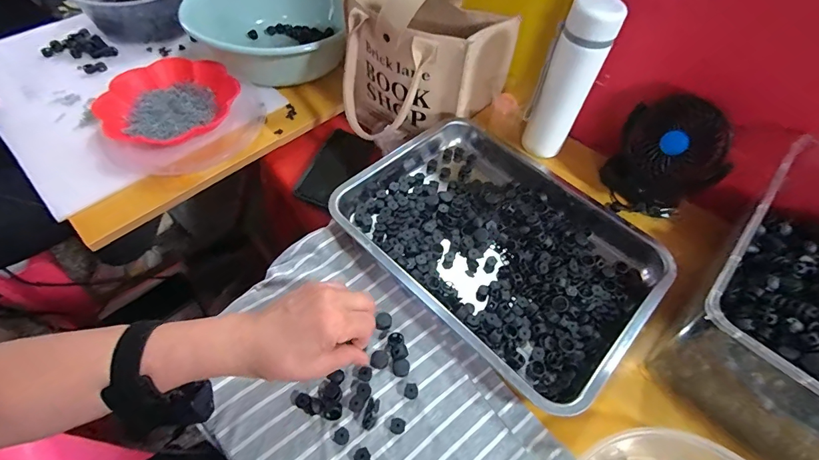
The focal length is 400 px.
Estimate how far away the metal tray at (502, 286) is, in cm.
48.9
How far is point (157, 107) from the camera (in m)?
0.621
